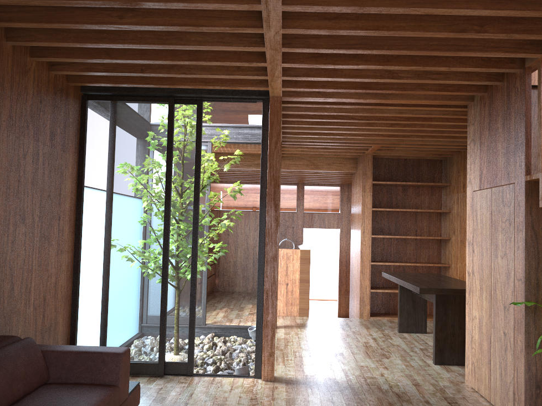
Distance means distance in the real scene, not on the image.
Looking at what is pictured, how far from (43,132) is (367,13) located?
2355 mm

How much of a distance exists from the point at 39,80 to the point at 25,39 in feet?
1.45

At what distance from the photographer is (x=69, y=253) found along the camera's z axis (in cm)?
394

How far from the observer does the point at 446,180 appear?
709 cm

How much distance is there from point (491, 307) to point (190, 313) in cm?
231

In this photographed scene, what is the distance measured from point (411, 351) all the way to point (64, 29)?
13.8ft

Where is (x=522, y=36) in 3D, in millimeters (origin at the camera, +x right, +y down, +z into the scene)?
(1369, -904, 2657)

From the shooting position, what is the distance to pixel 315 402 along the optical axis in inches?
135

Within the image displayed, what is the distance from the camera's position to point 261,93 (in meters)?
4.03

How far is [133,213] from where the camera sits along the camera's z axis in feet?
13.2

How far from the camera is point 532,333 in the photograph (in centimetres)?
305

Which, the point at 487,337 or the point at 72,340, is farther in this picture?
the point at 72,340

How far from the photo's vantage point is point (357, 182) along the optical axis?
286 inches

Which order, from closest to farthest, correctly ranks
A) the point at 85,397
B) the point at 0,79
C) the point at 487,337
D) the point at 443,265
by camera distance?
the point at 85,397
the point at 0,79
the point at 487,337
the point at 443,265

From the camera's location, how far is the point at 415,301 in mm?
5907

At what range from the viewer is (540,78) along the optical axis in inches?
119

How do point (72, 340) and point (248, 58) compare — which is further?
point (72, 340)

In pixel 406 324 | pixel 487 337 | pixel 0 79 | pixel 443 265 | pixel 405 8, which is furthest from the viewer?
pixel 443 265

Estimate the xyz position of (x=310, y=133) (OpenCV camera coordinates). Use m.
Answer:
(0.45, -0.80, 5.65)

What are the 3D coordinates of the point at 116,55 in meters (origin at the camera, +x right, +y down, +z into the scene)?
(-1.02, -0.97, 3.25)

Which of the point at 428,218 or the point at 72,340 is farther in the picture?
the point at 428,218

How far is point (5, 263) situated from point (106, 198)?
3.72ft

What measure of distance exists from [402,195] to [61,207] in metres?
4.98
